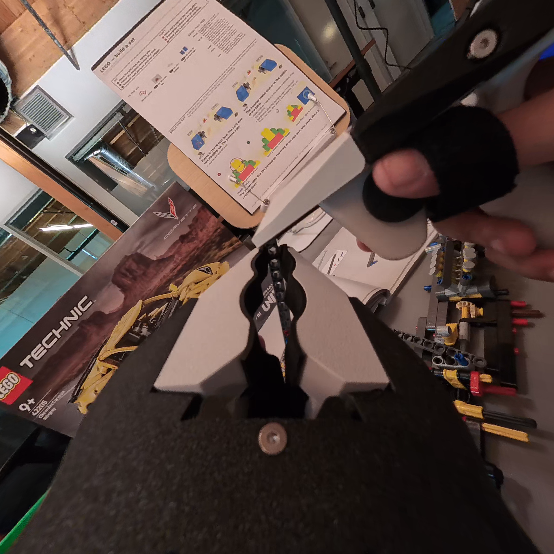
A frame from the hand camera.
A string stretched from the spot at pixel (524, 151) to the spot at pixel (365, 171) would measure 1.9 in.
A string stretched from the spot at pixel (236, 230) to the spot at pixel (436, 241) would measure 73.3 in.
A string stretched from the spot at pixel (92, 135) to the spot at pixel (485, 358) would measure 169.6 in.
